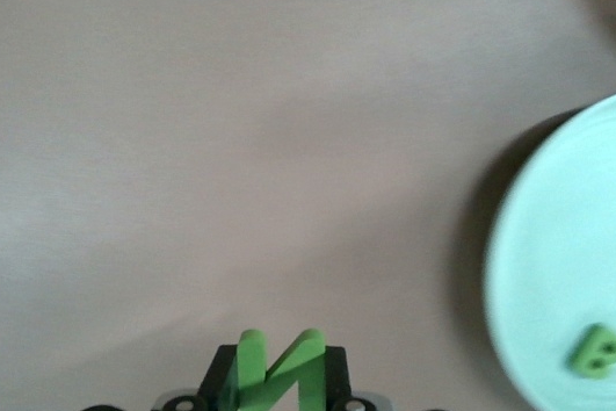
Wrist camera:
<question>Grasp planning: width of the green letter, in millimetres? A rough figure will do.</question>
<answer>32 mm</answer>
